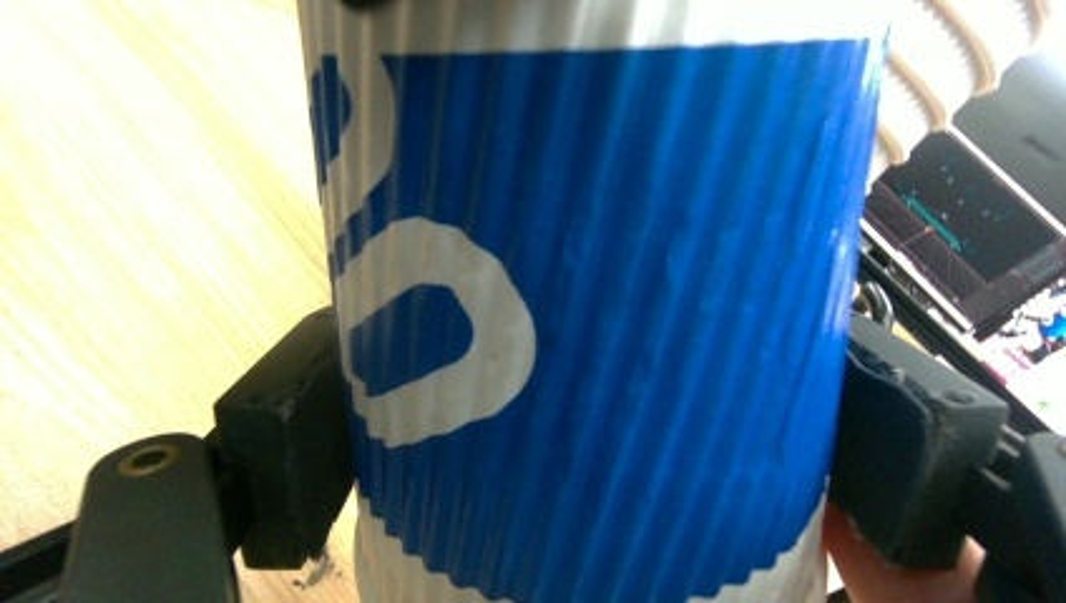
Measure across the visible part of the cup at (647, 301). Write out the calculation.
Physical span ≈ 5.5 cm
Edge pixels: (335, 301), (848, 301)
Span in the image = 848 − 335 = 513 px
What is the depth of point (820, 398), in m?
0.059
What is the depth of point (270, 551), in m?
0.069
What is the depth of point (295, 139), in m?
0.272
